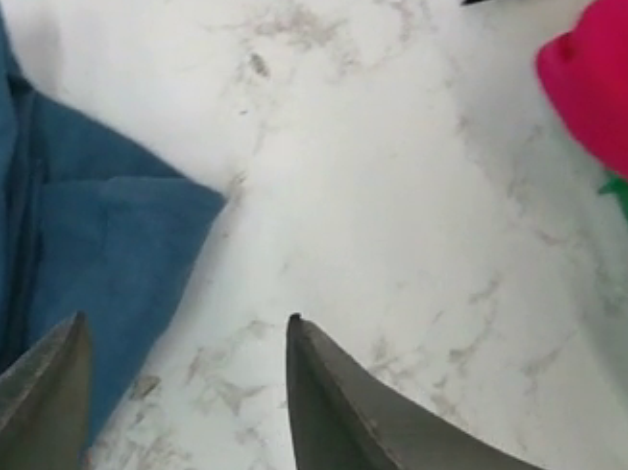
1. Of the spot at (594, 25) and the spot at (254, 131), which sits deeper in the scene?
spot at (254, 131)
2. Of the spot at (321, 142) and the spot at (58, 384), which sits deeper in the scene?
spot at (321, 142)
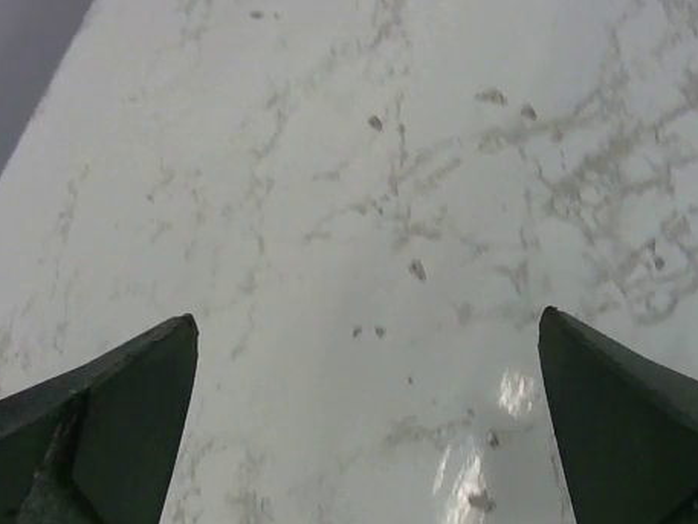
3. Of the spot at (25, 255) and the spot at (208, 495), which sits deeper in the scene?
spot at (25, 255)
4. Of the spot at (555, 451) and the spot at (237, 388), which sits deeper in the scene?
spot at (237, 388)
